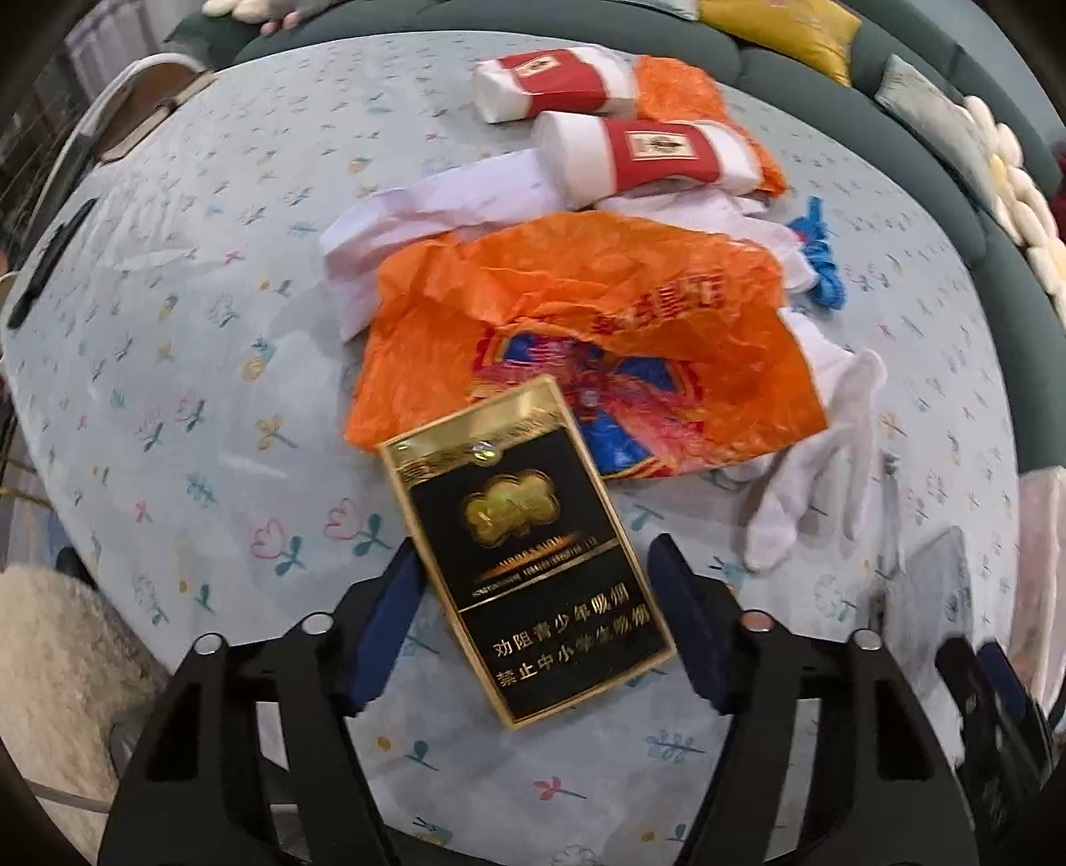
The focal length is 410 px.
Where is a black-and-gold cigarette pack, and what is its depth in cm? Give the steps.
Location: (520, 536)
Edge pixels: (438, 591), (614, 512)
Size in pixels = sqrt((614 - 438)^2 + (591 - 512)^2) = 193 px
Physical size: about 5.4 cm
Depth = focal length * physical size / size in pixels = 410 * 5.4 / 193 = 11.5 cm
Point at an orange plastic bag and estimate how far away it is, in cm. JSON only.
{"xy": [664, 341], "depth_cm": 11.8}
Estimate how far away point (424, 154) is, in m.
0.190
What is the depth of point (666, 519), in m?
0.128
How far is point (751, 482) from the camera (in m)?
0.133
